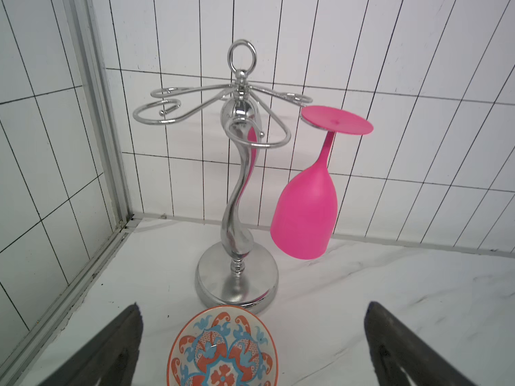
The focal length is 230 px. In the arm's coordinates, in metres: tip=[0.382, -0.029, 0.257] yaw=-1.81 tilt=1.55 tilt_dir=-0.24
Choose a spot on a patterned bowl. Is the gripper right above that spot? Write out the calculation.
Patterned bowl: pixel (222, 348)
Spot straight below the gripper: below the image
Offset right in the image ≈ -0.008 m
Offset up in the image ≈ 0.107 m
Image right, in the arm's axes = (cos(yaw), sin(yaw)) = (cos(-1.81), sin(-1.81)) = (-0.237, -0.972)
Image up, in the arm's axes = (-sin(yaw), cos(yaw)) = (0.972, -0.237)
Move = offset right × image right + offset up × image up = -0.008 × (-0.237, -0.972) + 0.107 × (0.972, -0.237) = (0.106, -0.018) m
Target = tip + move = (0.382, -0.029) + (0.106, -0.018) = (0.488, -0.047) m
Distance to move = √(0.106² + (-0.018)²) = 0.108 m
Lined up (within 0.02 m)? 0.108 ≥ 0.02, so no
